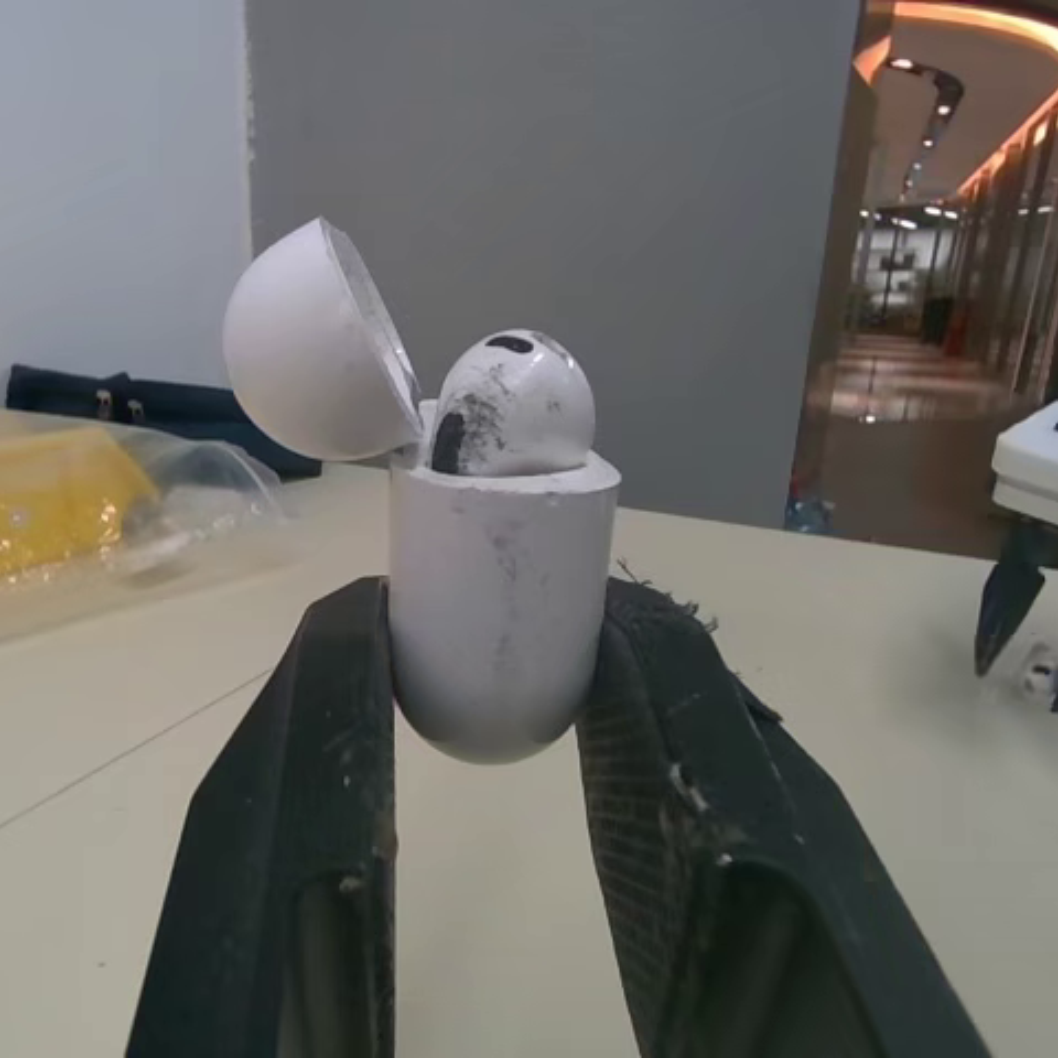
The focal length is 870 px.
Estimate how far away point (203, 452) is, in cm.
57.3
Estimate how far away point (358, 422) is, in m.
0.078
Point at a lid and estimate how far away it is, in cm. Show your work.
Position in the image: (314, 351)
Opposite edges: (265, 249), (358, 457)
Apparent size = √((358 - 265)² + (457 - 249)²) = 228 px
True size ≈ 2.1 cm
Depth = focal length × true size / apparent size = 870 × 2.1 / 228 = 8.0 cm
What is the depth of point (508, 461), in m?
0.074
